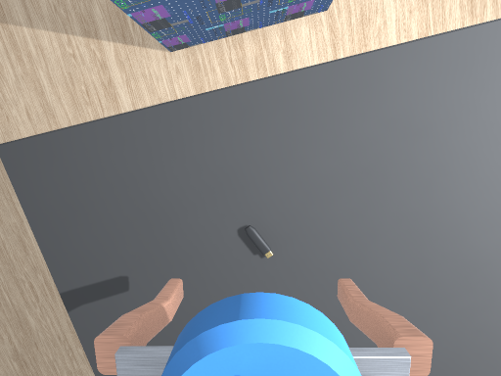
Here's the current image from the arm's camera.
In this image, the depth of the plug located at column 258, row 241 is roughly 29.2 cm.
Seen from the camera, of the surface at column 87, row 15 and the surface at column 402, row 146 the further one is the surface at column 87, row 15.
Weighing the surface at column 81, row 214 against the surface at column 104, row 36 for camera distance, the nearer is the surface at column 81, row 214.
